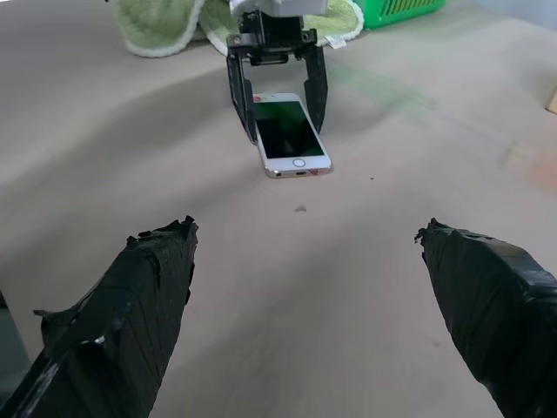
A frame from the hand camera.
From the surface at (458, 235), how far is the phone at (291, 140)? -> Measured in 3D, the distance from the surface at (458, 235) to the phone at (291, 140) is 0.22 m.
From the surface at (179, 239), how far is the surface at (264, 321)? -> Measured in 3D, the distance from the surface at (179, 239) to the surface at (264, 321) is 0.12 m.
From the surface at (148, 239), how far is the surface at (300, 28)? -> Measured in 3D, the distance from the surface at (148, 239) to the surface at (300, 28) is 0.26 m.
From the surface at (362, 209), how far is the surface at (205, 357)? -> Measured in 3D, the distance from the surface at (362, 209) to the surface at (205, 357) is 0.14 m.
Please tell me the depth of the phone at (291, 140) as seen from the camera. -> The camera sees the phone at (291, 140) at a depth of 0.29 m.
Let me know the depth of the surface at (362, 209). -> The distance from the camera to the surface at (362, 209) comes out to 0.25 m.
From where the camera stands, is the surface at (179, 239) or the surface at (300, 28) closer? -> When the surface at (179, 239) and the surface at (300, 28) are compared by distance to the camera, the closer is the surface at (179, 239).
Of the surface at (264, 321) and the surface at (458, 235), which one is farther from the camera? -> As for the surface at (458, 235) and the surface at (264, 321), the farther away is the surface at (264, 321).
